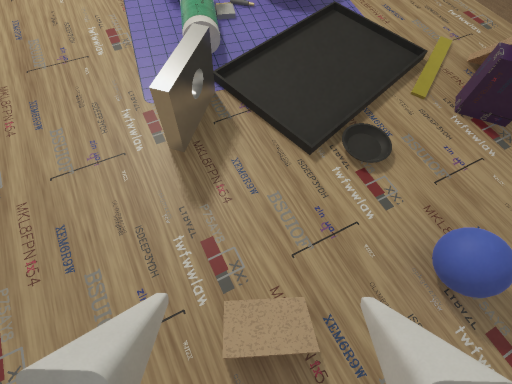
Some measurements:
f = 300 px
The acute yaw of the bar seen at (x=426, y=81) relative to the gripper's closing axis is 59 degrees.
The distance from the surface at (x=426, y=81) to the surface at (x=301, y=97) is 0.204 metres.
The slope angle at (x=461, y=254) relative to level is 49 degrees.
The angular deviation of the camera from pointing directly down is 30 degrees.
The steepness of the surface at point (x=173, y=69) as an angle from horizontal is 0 degrees.
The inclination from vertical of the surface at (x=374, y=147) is 89 degrees.
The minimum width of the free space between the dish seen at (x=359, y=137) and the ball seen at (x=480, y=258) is 0.113 metres.
